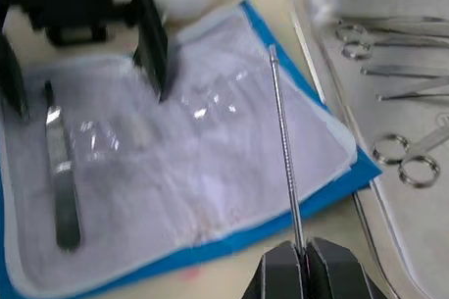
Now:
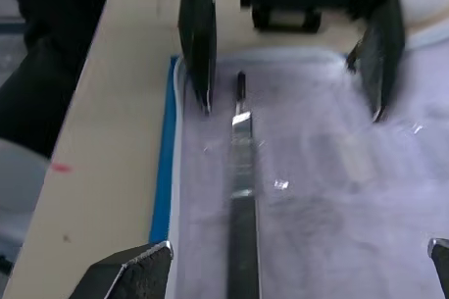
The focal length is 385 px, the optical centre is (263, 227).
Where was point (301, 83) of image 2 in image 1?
[96, 83]
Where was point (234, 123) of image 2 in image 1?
[48, 121]
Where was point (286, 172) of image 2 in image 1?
[93, 148]
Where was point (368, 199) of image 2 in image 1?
[150, 156]
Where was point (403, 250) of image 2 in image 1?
[175, 183]
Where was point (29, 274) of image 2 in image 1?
out of view
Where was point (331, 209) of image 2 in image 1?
[125, 168]
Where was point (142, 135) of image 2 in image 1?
out of view
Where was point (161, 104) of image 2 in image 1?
out of view
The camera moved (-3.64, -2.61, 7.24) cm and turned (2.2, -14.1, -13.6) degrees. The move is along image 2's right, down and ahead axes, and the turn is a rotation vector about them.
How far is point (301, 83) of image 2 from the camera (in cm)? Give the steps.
In image 1: (96, 83)
Lens distortion: small
With the camera's turn undone = (96, 83) rotated by (-2.2, 14.1, 13.6) degrees = (233, 86)
Parallax in x = 233 - 301 = -68 px
Pixels from centre = 233 - 263 = -30 px
Depth = (focal length · move right - pixels from centre · move ahead) / parallax = (385 · (-3.64) - (-30) · 7.24) / (-68) = (-1401.4 - (-217.2)) / (-68) = -1184.2 / (-68) = 17.4 cm
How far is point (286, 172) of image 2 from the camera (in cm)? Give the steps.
In image 1: (93, 148)
Lens distortion: small
With the camera's turn undone = (93, 148) rotated by (-2.2, 14.1, 13.6) degrees = (216, 144)
Parallax in x = 216 - 286 = -70 px
Pixels from centre = 216 - 263 = -47 px
Depth = (focal length · move right - pixels from centre · move ahead) / parallax = (385 · (-3.64) - (-47) · 7.24) / (-70) = (-1401.4 - (-340.28)) / (-70) = -1061.12 / (-70) = 15.2 cm
